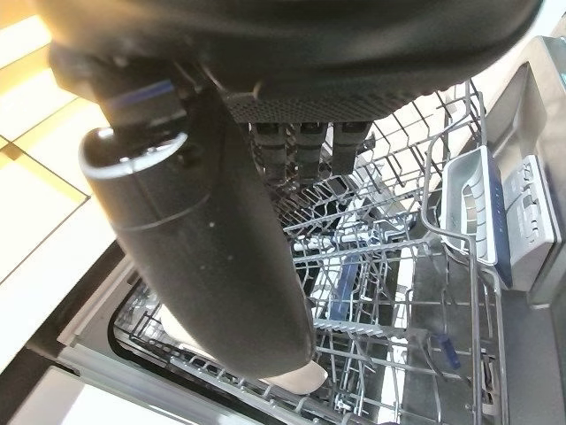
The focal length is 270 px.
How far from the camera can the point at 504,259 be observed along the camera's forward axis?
0.254 meters

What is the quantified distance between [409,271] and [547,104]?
0.236 meters

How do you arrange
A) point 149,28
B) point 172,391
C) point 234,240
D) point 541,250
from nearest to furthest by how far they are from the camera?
1. point 149,28
2. point 234,240
3. point 541,250
4. point 172,391

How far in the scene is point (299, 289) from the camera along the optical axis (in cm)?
8.2

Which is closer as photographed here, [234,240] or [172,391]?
[234,240]

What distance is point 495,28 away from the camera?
5.2cm

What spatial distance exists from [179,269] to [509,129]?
56.2 centimetres

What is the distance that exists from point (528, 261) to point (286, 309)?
0.286 m

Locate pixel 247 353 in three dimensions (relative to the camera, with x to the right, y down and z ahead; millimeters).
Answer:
(-10, 40, 80)

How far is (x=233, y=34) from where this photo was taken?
0.139ft

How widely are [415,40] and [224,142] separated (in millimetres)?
41

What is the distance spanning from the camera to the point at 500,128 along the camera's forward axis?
0.440 meters

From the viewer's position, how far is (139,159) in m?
0.049

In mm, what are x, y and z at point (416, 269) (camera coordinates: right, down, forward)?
(175, 64, 349)

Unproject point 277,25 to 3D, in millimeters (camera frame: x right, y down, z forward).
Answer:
(-1, -29, 41)

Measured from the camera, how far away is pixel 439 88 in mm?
70

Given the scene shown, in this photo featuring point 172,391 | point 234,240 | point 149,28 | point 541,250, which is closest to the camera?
point 149,28

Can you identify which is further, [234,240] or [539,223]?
[539,223]

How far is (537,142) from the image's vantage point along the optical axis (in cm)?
29.5

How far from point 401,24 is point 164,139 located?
0.047 meters

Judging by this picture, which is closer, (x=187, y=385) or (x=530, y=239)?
(x=530, y=239)

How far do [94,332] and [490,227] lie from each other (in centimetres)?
43.6

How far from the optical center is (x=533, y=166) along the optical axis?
0.916 ft
